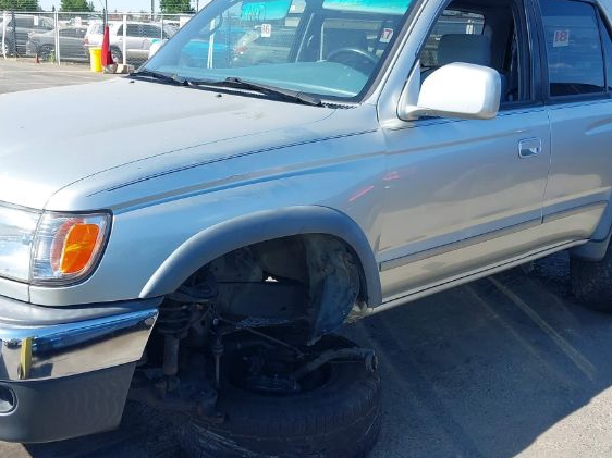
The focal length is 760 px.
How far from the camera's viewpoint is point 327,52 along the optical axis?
352 cm

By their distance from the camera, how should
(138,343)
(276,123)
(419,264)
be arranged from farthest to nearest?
(419,264)
(276,123)
(138,343)

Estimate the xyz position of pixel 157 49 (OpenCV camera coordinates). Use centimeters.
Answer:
(-85, -102, 428)

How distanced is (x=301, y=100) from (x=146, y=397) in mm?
1338

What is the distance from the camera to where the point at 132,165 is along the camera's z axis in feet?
7.71

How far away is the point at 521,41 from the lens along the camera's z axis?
4017mm

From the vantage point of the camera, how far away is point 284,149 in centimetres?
271

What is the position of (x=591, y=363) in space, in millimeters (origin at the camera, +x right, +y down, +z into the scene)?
(1605, 761, 4363)

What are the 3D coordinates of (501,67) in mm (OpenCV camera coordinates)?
(1033, -854, 4099)

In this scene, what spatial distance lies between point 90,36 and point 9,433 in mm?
27066

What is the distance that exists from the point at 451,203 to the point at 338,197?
0.75 metres

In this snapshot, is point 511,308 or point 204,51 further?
point 511,308

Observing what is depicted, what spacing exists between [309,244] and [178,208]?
779 millimetres

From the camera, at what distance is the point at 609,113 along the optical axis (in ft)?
14.4

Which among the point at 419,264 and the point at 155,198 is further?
the point at 419,264

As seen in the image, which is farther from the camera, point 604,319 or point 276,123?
point 604,319

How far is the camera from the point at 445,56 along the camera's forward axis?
12.8 feet

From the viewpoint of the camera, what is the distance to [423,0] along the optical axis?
339 cm

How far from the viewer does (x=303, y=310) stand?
310cm

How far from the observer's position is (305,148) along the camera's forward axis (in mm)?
2773

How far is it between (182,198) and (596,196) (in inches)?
114

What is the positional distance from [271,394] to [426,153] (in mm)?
1198

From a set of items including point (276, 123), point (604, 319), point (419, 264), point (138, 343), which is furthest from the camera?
point (604, 319)
